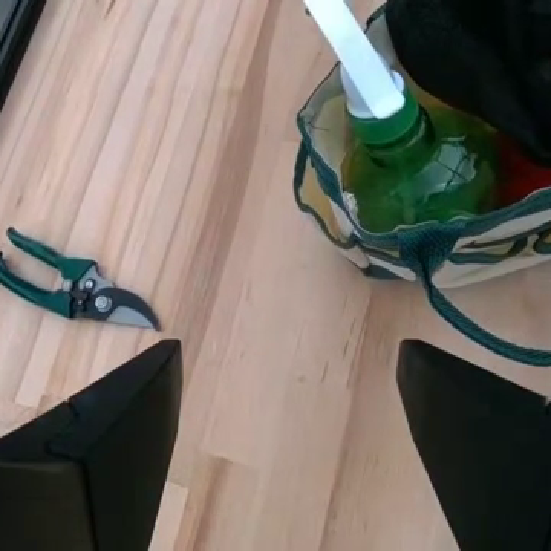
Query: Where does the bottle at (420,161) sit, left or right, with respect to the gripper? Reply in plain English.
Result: Right.
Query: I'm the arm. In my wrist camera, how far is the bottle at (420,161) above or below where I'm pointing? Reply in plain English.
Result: Nudge it 2.6 centimetres up.
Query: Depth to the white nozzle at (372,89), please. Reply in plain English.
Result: Somewhere near 20.2 centimetres.
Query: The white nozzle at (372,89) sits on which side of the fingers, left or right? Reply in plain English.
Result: It's right for the white nozzle at (372,89).
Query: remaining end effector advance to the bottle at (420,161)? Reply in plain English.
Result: Roughly 15.8 centimetres.
